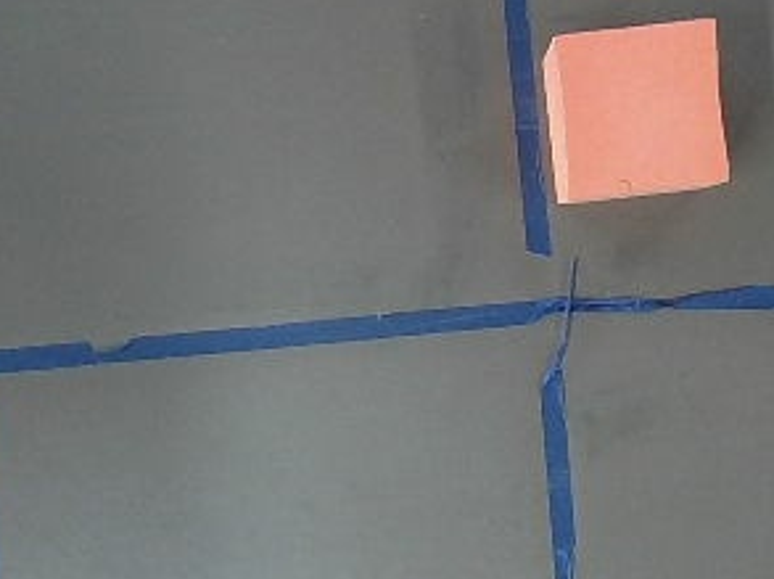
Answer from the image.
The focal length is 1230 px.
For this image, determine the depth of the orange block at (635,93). 45.4 centimetres, roughly.
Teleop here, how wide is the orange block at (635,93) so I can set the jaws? Around 6.3 centimetres, I'd say.
